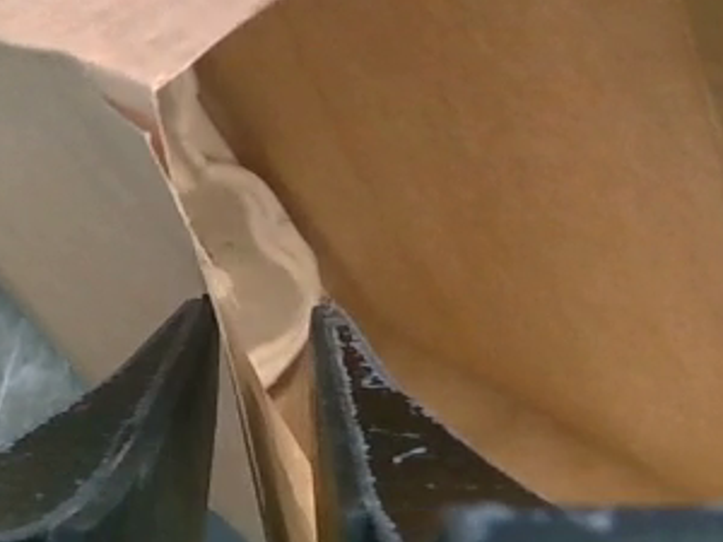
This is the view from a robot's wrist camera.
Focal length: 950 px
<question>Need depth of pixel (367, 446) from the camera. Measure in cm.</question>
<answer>8.9 centimetres</answer>
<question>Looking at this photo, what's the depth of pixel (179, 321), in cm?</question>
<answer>13.0 centimetres</answer>
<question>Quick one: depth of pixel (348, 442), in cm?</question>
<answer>9.1 centimetres</answer>
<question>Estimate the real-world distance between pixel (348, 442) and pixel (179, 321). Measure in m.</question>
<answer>0.047 metres</answer>
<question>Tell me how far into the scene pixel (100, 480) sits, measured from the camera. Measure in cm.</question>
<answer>7.9 centimetres</answer>
